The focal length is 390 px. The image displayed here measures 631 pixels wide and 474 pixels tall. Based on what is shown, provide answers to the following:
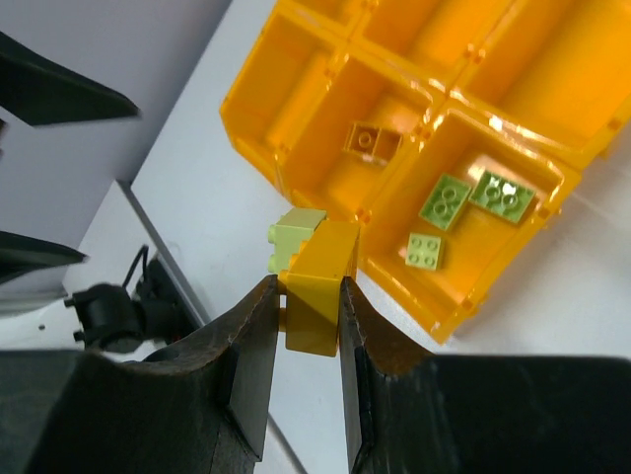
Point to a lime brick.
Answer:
[296, 237]

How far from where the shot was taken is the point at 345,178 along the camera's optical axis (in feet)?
1.493

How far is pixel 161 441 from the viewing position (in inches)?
1.94

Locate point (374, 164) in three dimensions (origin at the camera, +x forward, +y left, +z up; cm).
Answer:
(43.5, -5.7, 7.9)

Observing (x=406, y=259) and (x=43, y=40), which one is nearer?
(x=406, y=259)

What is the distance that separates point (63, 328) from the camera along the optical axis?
17.87 inches

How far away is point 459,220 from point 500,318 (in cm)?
9.9

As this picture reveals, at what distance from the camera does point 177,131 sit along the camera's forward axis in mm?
638

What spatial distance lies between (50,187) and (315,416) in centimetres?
58.0

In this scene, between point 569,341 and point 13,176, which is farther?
point 13,176

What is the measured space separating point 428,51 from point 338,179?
0.167 meters

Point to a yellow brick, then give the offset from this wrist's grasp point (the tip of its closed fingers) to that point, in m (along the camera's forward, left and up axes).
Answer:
(320, 262), offset (-0.002, -0.004, 0.008)

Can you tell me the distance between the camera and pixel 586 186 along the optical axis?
32.8cm

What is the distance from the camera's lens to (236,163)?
55.8 cm

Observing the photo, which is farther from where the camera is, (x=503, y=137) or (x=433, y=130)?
(x=433, y=130)

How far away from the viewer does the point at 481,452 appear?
29 millimetres

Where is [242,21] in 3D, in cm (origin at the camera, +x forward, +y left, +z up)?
(57.0, 12.1, 31.7)

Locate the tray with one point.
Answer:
(296, 109)

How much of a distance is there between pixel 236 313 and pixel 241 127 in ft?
1.422

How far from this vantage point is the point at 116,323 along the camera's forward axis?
48.4cm
